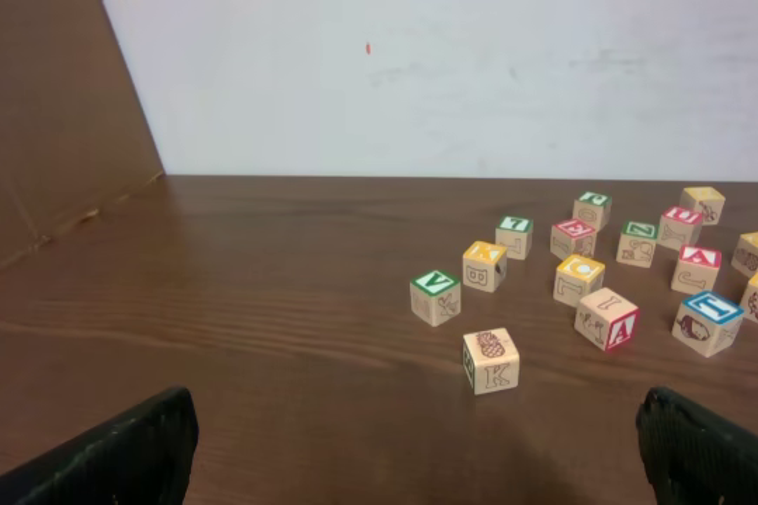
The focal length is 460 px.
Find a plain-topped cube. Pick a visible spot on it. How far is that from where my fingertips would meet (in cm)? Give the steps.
Where the fingertips would meet: at (408, 414), depth ≈ 9.5 cm
Plain-topped cube: at (489, 349), depth ≈ 29.7 cm
Forward = object depth - fingertip depth = 29.7 - 9.5 = 20.2 cm
Right of the fingertips ≈ 5.1 cm
Down from the fingertips ≈ 2.9 cm
Total distance = sqrt(forward^2 + right^2 + down^2) = sqrt(20.2^2 + 5.1^2 + 2.9^2) = 21.0 cm
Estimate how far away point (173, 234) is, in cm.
53.5
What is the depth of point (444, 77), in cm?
56.2
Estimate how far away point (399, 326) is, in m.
0.369
